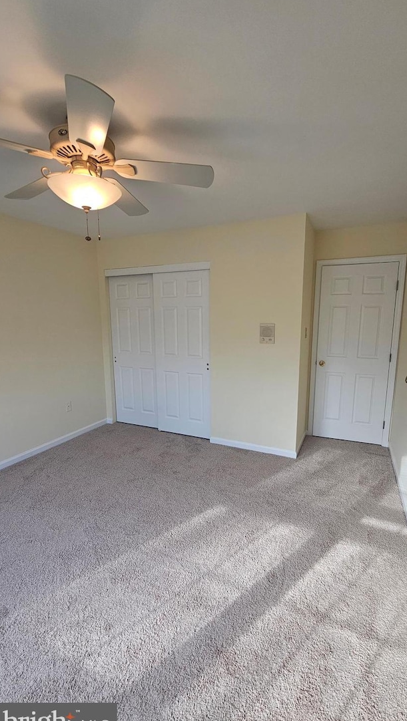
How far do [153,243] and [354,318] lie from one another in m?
2.46

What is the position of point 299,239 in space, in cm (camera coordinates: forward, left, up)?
(290, -90, 113)

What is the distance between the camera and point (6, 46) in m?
1.11

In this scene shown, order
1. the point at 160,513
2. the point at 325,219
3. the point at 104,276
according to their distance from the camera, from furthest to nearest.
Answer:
the point at 104,276
the point at 325,219
the point at 160,513

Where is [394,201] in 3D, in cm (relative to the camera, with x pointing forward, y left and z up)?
(257, -158, 132)

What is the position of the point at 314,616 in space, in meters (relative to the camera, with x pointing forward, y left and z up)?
(1.53, -0.56, -1.29)

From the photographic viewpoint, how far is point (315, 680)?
125cm

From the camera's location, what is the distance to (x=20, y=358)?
3.21 meters

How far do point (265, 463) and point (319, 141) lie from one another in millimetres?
2668

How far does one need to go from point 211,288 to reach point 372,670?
3039mm

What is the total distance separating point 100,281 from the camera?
4.14m

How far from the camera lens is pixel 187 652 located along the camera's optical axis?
1369 millimetres

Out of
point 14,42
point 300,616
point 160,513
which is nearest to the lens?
point 14,42

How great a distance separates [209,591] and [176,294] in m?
2.88

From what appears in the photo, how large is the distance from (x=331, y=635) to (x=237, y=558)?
0.62 metres

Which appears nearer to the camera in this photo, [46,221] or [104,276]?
[46,221]

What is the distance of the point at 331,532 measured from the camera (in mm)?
2122

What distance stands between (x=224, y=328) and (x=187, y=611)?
8.15ft

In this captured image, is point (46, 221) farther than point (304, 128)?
Yes

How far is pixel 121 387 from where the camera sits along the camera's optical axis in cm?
433

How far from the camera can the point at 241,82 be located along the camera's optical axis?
1.28m

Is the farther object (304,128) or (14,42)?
(304,128)

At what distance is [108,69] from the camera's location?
3.99ft
